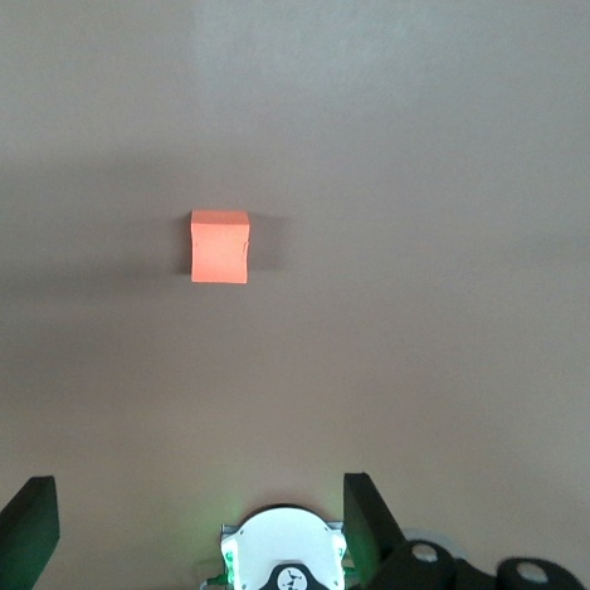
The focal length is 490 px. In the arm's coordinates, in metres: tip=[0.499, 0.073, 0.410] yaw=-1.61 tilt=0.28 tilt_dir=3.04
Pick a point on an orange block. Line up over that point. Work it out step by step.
Orange block: pixel (220, 233)
Spot straight below the gripper: (225, 227)
Error right in the picture ≈ -0.005 m
Error up in the picture ≈ -0.005 m
Picture right, in the arm's axes = (cos(yaw), sin(yaw)) = (cos(-1.61), sin(-1.61)) = (-0.039, -0.999)
Picture up, in the arm's axes = (-sin(yaw), cos(yaw)) = (0.999, -0.039)
Move = error right · picture right + error up · picture up = -0.005 · (-0.039, -0.999) + (-0.005) · (0.999, -0.039) = (-0.005, 0.005) m
Target = tip + move = (0.499, 0.073) + (-0.005, 0.005) = (0.494, 0.078) m
Distance to move = √((-0.005)² + 0.005²) = 0.007 m
Already lined up (within 0.02 m)? 0.007 < 0.02, so yes
